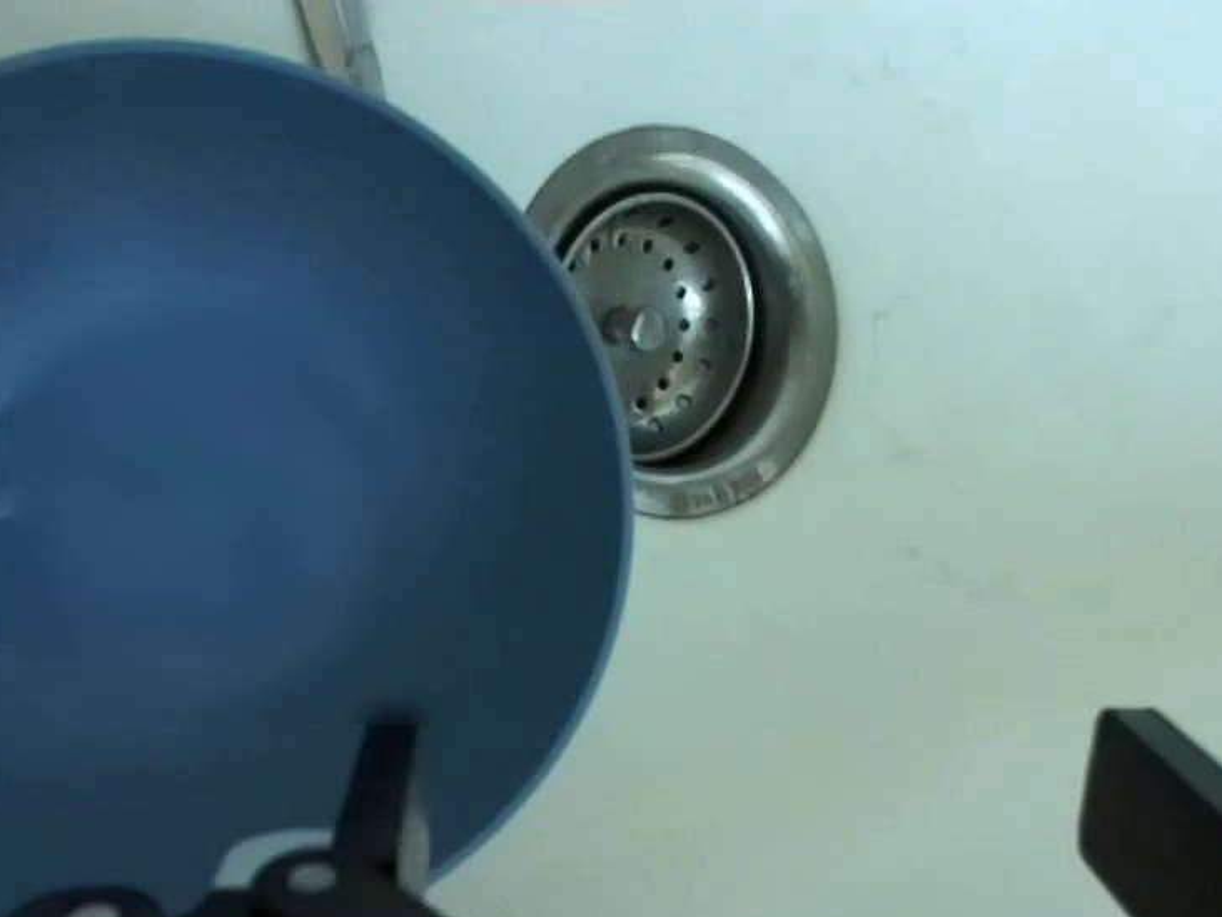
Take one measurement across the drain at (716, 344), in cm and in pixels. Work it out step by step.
Physical size ≈ 11.1 cm
Edges: (638, 130), (767, 484)
Size in pixels = √((767 − 638)² + (484 − 130)²) = 377 px
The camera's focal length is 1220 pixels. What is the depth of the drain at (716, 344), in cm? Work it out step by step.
Depth = focal length × physical size ÷ size in pixels = 1220 × 11.1 ÷ 377 = 35.9 cm
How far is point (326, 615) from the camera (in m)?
0.268
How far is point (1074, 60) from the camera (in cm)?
39.3
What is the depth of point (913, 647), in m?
0.396
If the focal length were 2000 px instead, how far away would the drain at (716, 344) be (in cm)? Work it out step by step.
Depth = focal length × physical size ÷ size in pixels = 2000 × 11.1 ÷ 377 = 58.9 cm
